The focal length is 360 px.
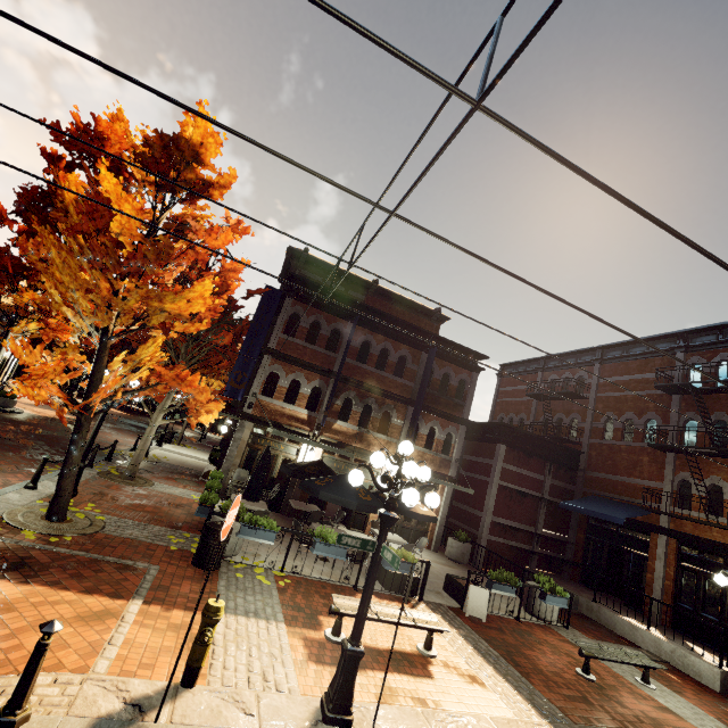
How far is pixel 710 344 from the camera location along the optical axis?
15250mm

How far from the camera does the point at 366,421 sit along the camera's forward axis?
16812 mm

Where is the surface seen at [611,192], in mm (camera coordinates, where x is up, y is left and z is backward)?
(872, -1260, -1854)

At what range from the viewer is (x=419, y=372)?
57.9 ft

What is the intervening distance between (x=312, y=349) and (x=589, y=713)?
1352 centimetres

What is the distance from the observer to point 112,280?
8.12 m

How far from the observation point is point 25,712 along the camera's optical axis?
11.4 ft

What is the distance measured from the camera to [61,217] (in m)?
9.31

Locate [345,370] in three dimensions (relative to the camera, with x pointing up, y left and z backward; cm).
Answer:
(-29, 86, -1659)

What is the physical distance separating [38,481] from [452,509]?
17.2m

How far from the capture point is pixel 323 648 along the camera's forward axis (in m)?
6.32

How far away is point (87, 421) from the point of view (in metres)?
8.39

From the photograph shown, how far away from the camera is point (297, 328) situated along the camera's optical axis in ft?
53.5

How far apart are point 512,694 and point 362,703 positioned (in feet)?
10.9

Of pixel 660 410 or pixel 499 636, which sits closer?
pixel 499 636

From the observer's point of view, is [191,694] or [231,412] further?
[231,412]

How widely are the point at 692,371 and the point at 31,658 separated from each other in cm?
2153

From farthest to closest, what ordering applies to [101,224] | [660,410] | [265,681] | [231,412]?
[231,412], [660,410], [101,224], [265,681]

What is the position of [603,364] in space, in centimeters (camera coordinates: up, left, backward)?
(-3, -1300, -1977)

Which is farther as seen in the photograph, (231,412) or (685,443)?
(231,412)

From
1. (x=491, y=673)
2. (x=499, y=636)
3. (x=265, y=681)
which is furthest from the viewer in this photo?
(x=499, y=636)

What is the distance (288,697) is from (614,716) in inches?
264

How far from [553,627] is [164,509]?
12.5 meters
